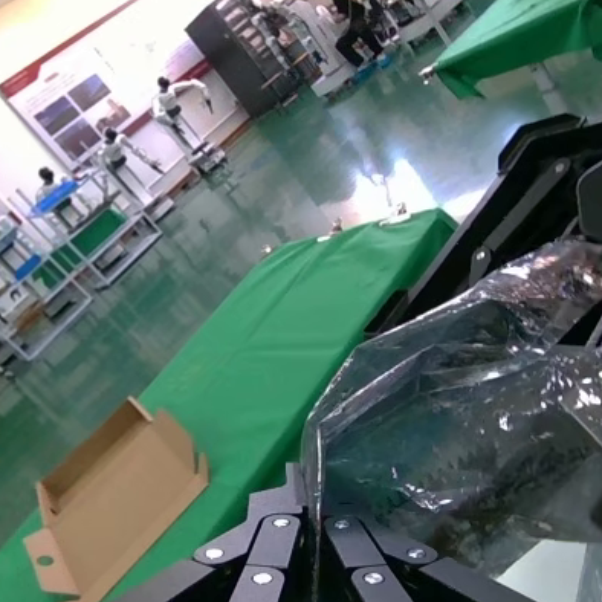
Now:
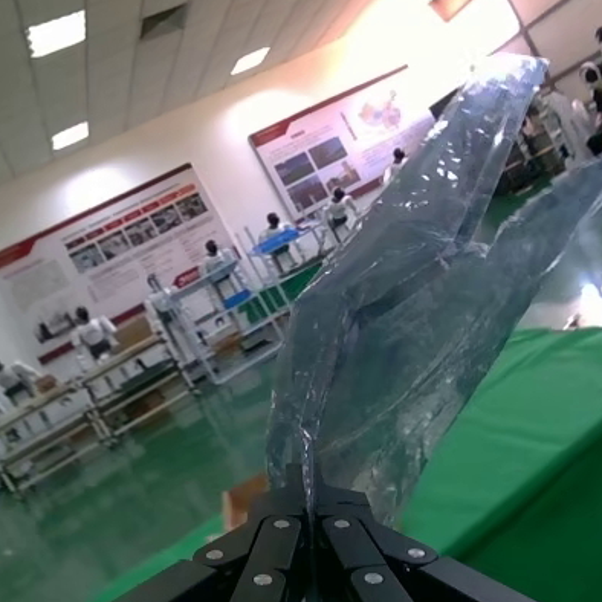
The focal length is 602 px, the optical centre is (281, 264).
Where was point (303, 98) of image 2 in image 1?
[48, 36]
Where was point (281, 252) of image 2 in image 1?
[64, 207]
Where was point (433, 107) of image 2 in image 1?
[188, 28]
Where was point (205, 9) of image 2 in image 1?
out of view
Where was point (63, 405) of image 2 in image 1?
out of view
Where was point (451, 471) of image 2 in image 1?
[250, 397]
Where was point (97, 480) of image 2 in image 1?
out of view
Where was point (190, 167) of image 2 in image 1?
out of view
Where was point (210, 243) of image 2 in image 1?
out of view
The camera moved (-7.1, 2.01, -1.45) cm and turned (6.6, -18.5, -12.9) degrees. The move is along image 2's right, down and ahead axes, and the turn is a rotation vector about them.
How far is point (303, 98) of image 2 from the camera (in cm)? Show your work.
In image 1: (48, 36)
Lens distortion: small
With the camera's turn undone = (48, 36) rotated by (-6.6, 18.5, 12.9) degrees = (299, 101)
Parallax in x = 299 - 303 = -4 px, too small to triangulate
Depth by eye ~ 840.6 cm
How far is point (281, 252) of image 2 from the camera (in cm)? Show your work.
In image 1: (64, 207)
Lens distortion: small
With the camera's turn undone = (64, 207) rotated by (-6.6, 18.5, 12.9) degrees = (276, 255)
Parallax in x = 276 - 281 = -5 px, too small to triangulate
Depth by eye ~ 727.7 cm
